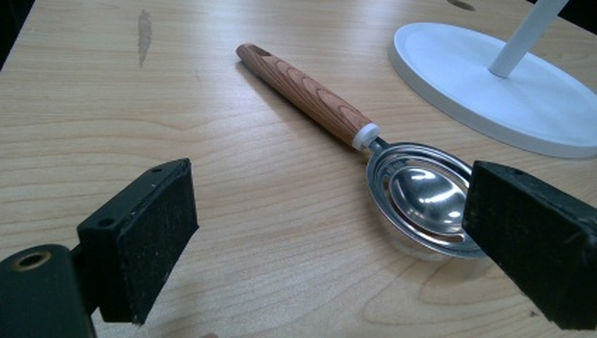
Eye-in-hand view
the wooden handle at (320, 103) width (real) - 19 mm
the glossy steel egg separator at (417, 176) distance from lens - 159 mm
